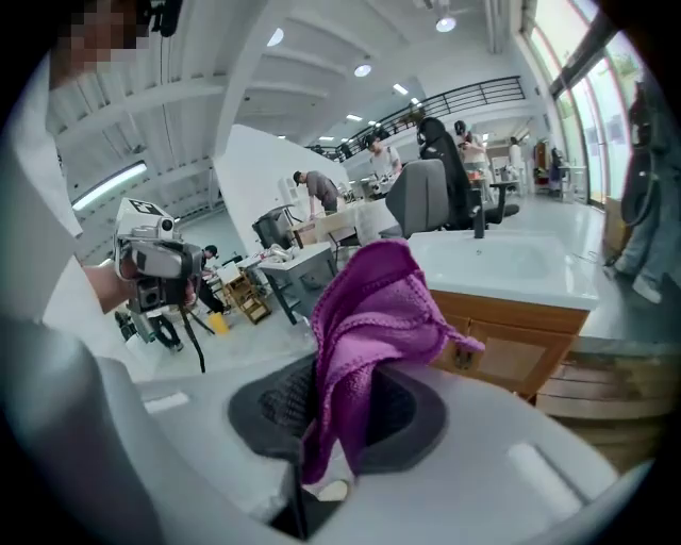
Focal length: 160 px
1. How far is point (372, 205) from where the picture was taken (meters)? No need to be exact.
Roughly 1.37 meters from the viewpoint.
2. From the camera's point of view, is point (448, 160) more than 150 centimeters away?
nope
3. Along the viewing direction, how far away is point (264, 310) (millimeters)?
Roughly 2162 millimeters.
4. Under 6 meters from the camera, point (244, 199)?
yep
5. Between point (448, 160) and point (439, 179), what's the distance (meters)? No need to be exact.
About 0.20 meters apart.
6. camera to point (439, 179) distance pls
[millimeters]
Roughly 814 millimeters from the viewpoint.
